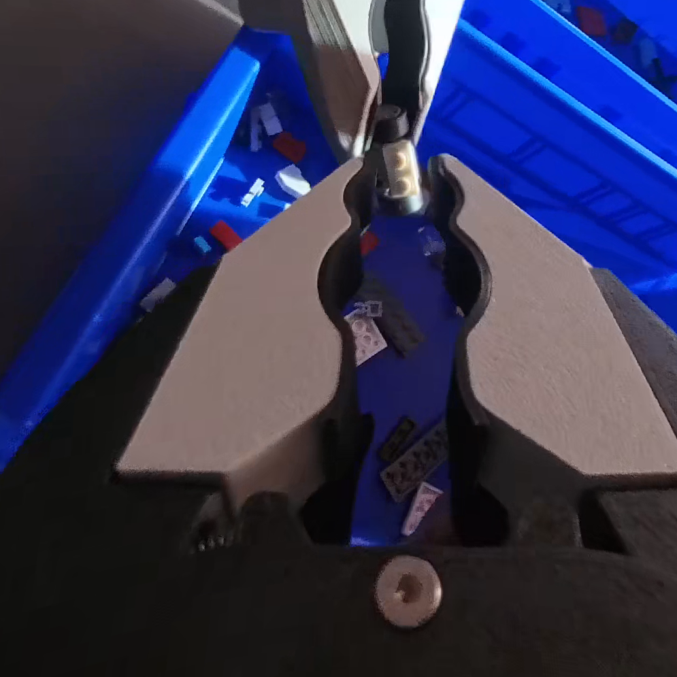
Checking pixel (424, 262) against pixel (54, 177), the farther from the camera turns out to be pixel (424, 262).
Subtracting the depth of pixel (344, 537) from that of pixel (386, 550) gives -0.21 metres.
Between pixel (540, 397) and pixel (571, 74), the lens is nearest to pixel (540, 397).
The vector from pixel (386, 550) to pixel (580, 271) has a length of 0.06 metres.
